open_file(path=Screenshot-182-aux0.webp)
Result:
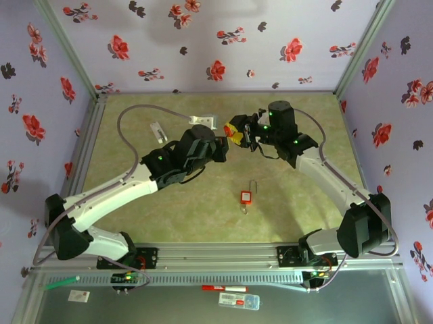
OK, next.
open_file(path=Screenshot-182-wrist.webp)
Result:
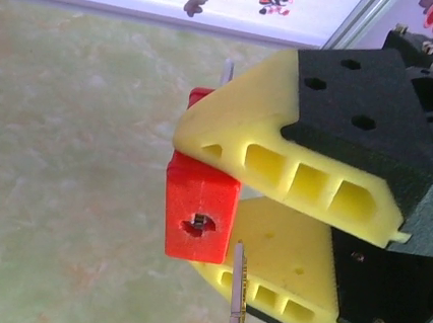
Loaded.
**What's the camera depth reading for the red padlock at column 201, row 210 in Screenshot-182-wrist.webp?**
about 5 inches

